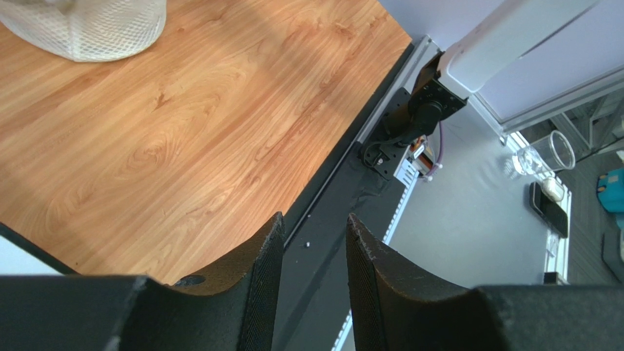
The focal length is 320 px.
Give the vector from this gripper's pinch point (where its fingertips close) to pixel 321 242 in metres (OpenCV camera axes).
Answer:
(0.008, 0.066, 0.274)

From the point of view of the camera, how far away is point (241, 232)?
37.7 cm

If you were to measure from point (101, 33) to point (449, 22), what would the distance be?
654 millimetres

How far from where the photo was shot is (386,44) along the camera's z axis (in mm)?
636

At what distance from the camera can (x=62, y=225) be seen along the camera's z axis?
29.3cm

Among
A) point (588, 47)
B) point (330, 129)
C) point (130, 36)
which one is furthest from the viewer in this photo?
point (588, 47)

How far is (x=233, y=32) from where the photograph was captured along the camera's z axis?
457mm

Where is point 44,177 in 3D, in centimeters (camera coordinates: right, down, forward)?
(-25.8, -0.1, 29.7)

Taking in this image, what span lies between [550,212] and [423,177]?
41.6 centimetres

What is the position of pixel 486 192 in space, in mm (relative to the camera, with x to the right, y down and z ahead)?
(353, 29, 652)

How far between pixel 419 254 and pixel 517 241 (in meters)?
0.299

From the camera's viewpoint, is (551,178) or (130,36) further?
(551,178)

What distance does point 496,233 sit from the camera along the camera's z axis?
2.057ft

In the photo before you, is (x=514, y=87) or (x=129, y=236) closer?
(x=129, y=236)

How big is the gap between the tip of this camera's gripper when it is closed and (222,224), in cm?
24.7

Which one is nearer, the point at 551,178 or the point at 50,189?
the point at 50,189

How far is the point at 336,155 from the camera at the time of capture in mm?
486

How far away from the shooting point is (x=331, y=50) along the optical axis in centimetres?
54.9

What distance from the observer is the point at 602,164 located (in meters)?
3.352

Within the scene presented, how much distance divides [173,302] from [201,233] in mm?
337

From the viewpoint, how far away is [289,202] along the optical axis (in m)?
0.421

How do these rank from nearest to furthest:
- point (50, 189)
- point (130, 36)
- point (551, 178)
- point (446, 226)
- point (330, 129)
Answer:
1. point (50, 189)
2. point (130, 36)
3. point (330, 129)
4. point (446, 226)
5. point (551, 178)

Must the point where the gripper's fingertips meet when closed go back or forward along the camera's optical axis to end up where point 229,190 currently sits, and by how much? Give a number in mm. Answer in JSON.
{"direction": "forward", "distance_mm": 236}

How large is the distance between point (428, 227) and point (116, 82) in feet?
1.610

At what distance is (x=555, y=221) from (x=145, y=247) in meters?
0.858

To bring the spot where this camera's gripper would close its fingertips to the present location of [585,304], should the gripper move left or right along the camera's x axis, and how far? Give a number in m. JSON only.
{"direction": "right", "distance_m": 0.028}

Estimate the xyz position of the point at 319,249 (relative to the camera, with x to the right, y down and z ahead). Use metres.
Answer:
(0.004, 0.094, 0.418)
